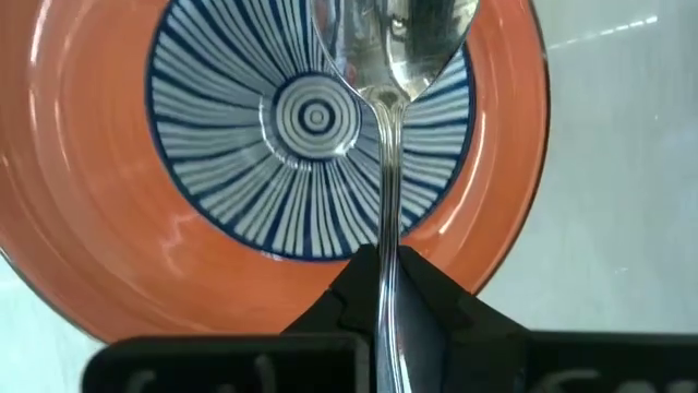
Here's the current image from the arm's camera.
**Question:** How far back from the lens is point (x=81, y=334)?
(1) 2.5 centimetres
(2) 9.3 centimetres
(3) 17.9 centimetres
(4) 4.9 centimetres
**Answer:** 3

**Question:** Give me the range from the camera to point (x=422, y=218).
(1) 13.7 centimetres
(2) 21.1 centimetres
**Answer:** 1

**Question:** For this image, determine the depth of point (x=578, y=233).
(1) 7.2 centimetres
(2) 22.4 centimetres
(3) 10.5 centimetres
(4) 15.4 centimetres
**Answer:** 2

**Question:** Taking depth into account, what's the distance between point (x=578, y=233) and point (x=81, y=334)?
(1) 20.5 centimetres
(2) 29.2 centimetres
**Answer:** 2

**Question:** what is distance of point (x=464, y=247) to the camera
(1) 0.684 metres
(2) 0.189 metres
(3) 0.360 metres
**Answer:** 2

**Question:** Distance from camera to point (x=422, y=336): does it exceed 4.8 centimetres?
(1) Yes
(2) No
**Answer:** 1

